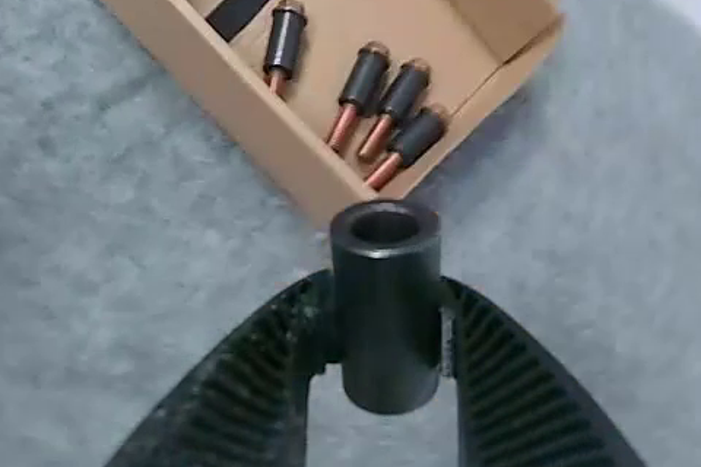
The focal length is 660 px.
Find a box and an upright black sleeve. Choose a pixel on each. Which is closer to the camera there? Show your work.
Box: pixel (162, 24), depth: about 31.1 cm
Upright black sleeve: pixel (390, 301), depth: about 11.9 cm
Depths: 11.9 < 31.1
Answer: upright black sleeve
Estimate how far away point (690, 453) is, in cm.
44.1
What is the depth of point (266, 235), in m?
0.357
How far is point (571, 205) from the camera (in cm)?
45.1
